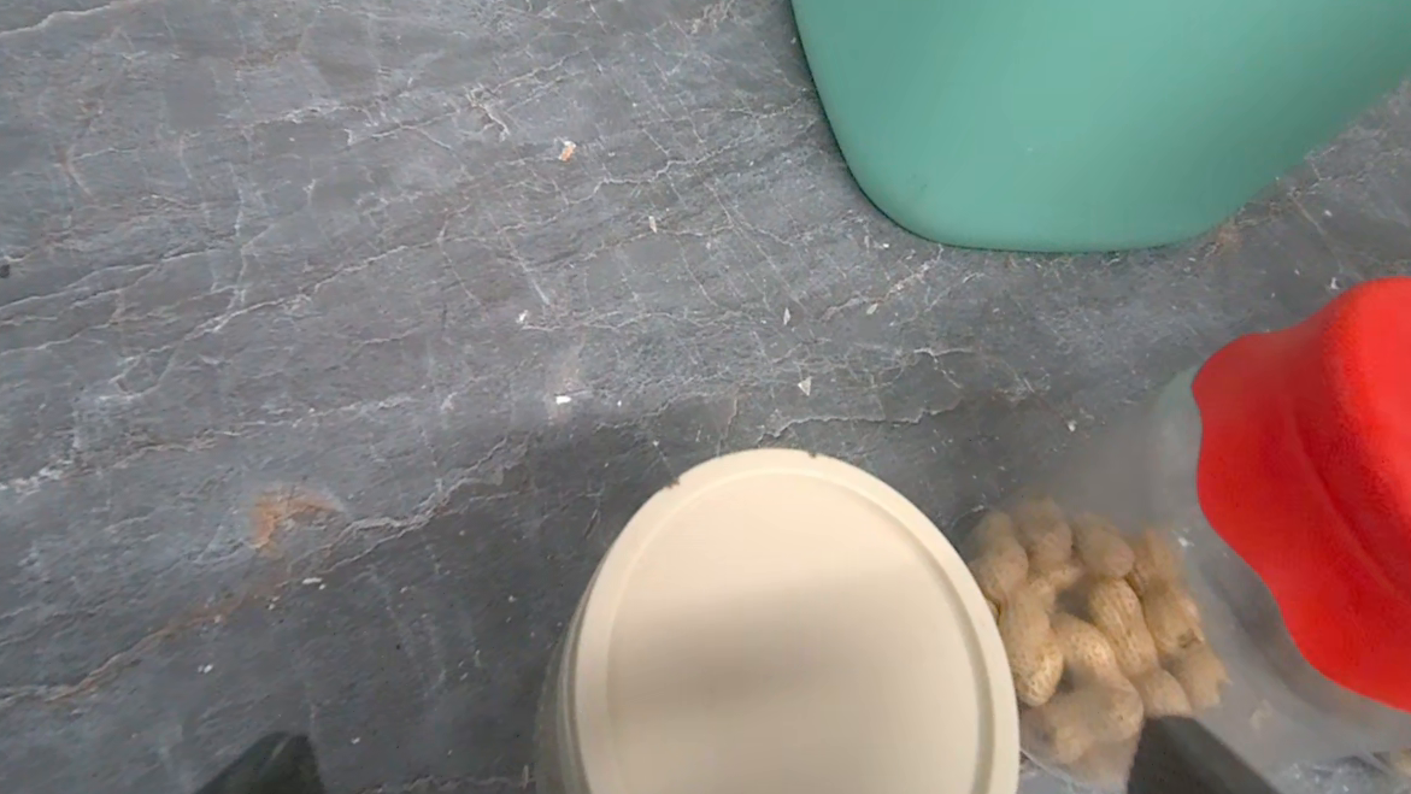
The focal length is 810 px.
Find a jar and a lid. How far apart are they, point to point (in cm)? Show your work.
Jar: at (1351, 556), depth ≈ 12.6 cm
Lid: at (789, 682), depth ≈ 13.5 cm
Gap across the image ≈ 8.9 cm
Depth gap = 13.5 - 12.6 = 0.9 cm
Straight-line distance = sqrt(gap across the image^2 + depth gap^2) = sqrt(8.9^2 + 0.9^2) = 8.9 cm
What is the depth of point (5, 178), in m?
0.218
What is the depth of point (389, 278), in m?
0.235
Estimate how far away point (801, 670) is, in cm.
13.6
